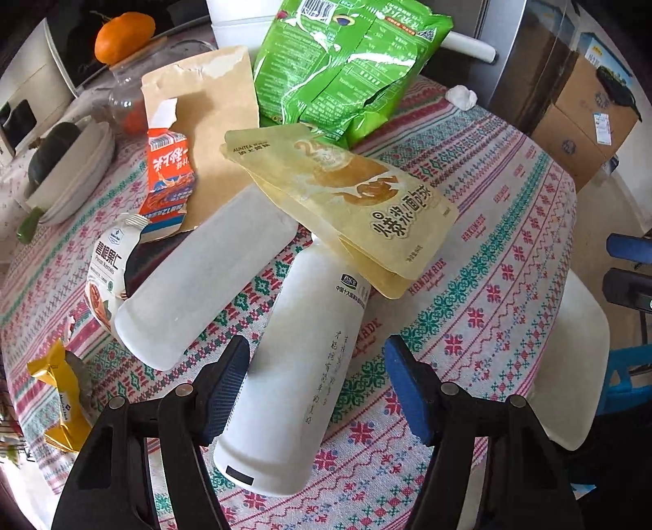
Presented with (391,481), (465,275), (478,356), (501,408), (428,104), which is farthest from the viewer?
(428,104)

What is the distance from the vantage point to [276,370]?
0.102 m

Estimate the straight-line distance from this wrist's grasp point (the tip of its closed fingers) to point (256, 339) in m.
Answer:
0.043

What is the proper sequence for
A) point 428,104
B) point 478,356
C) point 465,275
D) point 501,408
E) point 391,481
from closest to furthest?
1. point 501,408
2. point 391,481
3. point 478,356
4. point 465,275
5. point 428,104

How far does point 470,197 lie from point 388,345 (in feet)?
0.561

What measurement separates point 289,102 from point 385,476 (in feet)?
0.974

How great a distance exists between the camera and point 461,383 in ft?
0.442

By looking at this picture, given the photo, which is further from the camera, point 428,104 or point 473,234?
point 428,104

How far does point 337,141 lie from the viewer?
18.7 centimetres

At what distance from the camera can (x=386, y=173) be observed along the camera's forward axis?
0.144 metres

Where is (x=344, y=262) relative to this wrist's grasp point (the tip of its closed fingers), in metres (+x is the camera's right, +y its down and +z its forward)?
(0.012, -0.041, -0.009)

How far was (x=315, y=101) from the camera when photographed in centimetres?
17.8

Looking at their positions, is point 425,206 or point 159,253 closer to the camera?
point 425,206

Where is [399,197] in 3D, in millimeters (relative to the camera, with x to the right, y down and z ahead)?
(45, -43, 131)

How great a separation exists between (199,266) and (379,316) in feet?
0.365

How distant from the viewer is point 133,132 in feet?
0.749

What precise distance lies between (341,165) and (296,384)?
126 mm

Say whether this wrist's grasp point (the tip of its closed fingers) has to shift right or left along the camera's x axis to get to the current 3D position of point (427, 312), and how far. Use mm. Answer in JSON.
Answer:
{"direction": "right", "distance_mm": 72}

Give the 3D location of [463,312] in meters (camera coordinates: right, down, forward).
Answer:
(0.101, 0.026, 0.153)

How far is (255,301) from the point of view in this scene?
0.158 meters

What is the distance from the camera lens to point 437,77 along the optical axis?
335mm

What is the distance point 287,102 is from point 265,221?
13.4cm

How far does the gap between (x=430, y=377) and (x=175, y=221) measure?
0.619ft

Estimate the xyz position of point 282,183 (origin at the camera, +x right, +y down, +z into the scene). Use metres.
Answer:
(-0.020, -0.050, 0.130)

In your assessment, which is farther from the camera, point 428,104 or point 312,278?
point 428,104

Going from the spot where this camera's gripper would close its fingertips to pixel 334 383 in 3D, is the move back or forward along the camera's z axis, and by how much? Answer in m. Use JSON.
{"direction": "back", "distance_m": 0.022}

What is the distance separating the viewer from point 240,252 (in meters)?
0.136
